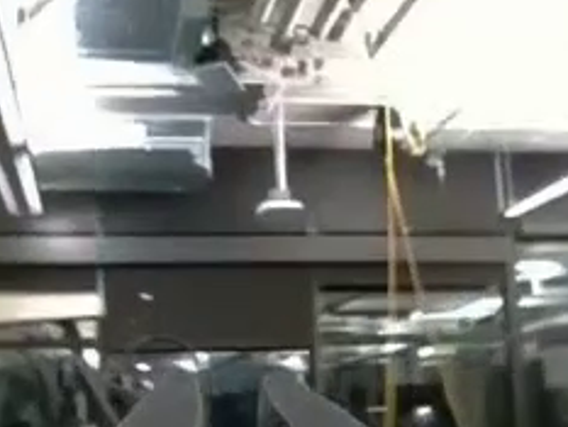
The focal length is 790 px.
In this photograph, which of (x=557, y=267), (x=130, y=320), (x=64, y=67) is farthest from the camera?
(x=557, y=267)

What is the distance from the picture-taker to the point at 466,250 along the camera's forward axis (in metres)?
5.121

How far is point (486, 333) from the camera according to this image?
16.386 ft

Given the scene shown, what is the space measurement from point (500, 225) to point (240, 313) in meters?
1.735

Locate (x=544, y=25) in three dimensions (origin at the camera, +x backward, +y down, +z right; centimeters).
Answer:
(-425.0, -91.9, 126.9)

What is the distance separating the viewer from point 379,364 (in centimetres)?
479.8

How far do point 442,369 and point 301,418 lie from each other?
16.255 ft

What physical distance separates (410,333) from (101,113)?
2.268 m

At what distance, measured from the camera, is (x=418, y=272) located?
16.496 feet

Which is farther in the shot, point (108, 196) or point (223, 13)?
point (108, 196)

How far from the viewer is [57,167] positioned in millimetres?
4487

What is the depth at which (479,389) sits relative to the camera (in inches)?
192.45

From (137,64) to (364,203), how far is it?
1.885 m

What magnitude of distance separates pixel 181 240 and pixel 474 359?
6.230 ft

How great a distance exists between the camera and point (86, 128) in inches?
162.66

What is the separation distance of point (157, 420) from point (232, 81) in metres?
3.893

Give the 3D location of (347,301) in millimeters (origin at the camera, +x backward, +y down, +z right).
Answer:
(-4897, 536, 368)

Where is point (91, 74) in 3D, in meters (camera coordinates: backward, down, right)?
(-3.725, -0.654, -0.912)

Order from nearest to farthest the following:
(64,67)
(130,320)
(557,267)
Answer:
(64,67)
(130,320)
(557,267)

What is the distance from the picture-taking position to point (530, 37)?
170.76 inches

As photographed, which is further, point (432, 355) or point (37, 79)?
point (432, 355)

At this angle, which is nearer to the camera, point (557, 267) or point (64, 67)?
point (64, 67)

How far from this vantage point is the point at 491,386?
4911mm
